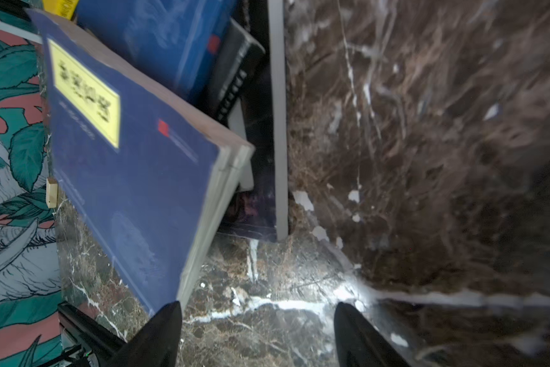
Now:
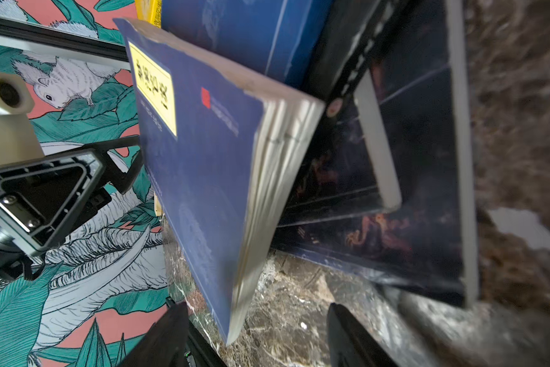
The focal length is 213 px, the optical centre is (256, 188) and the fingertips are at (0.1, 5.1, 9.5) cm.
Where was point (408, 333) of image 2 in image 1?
[261, 269]
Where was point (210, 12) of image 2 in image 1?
[132, 35]
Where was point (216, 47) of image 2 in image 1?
[136, 61]
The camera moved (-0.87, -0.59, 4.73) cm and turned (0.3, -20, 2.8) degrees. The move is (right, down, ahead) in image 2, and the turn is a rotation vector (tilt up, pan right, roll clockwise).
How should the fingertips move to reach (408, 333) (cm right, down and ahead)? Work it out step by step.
In image 1: (261, 269)
Lens distortion: small
Corrected for the turn = (261, 269) rotated by (-0.3, 20, -2.8) degrees = (344, 274)
Shift in x = 344 - 408 = -64 px
Pixels from centre = 344 - 256 = 88 px
Depth = (focal length * move right - pixels from centre * move ahead) / shift = (213 * (-0.87) - 88 * 4.73) / (-64) = (-185.31 - 416.24) / (-64) = -601.55 / (-64) = 9.4 cm
Right of the camera: about 6.7 cm
Down from the camera: about 6.0 cm
Offset = (right, down, depth) - fingertips = (6.7, 6.0, 9.4) - (0.1, 5.1, 9.5) = (6.6, 0.9, -0.1) cm
If I closed now, would that point be between the fingertips? no
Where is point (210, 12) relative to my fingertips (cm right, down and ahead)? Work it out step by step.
In image 1: (132, 35)
Lens distortion: small
Corrected for the turn = (132, 35) rotated by (-0.3, 20, -2.8) degrees = (212, 60)
Shift in y = 60 - 12 = 48 px
Pixels from centre = 60 - 188 = -128 px
Depth = (focal length * move down - pixels from centre * move ahead) / shift = (213 * (-0.59) - (-128) * 4.73) / 48 = (-125.67 - (-605.44)) / 48 = 479.77 / 48 = 10.0 cm
Right of the camera: about -2.2 cm
Down from the camera: about -7.7 cm
Offset = (right, down, depth) - fingertips = (-2.2, -7.7, 10.0) - (0.1, 5.1, 9.5) = (-2.3, -12.8, 0.5) cm
If I closed now, would that point be between the fingertips? no
